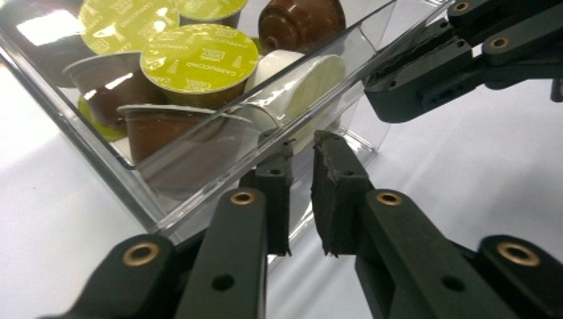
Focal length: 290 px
What's the depth of the capsules at (199, 59) in this frame?
Depth: 0.124 m.

Tell me: point (113, 21) or point (550, 186), which is nearer the camera?
Point (113, 21) is nearer.

does point (466, 73) sit closer to the lens than point (518, 213) does
Return a boolean.
True

